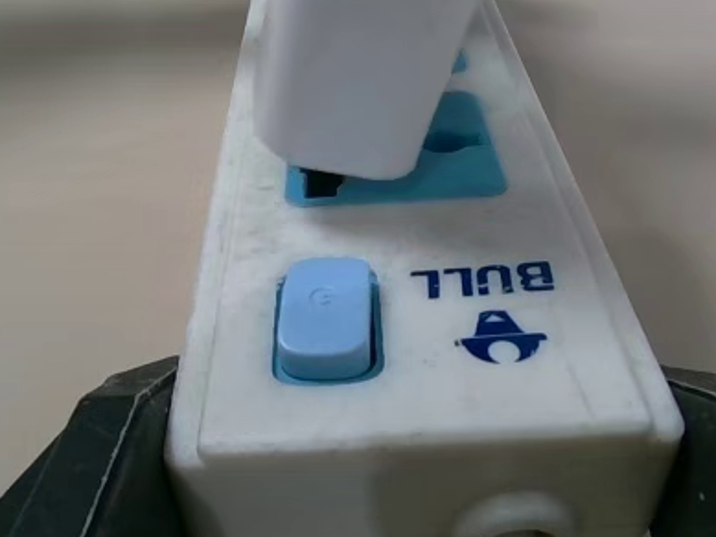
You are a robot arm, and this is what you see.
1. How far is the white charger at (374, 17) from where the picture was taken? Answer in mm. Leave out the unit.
83
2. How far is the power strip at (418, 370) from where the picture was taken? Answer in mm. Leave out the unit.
79
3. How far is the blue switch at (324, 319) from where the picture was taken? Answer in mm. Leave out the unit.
81
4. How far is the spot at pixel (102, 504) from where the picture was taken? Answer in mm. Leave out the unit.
61
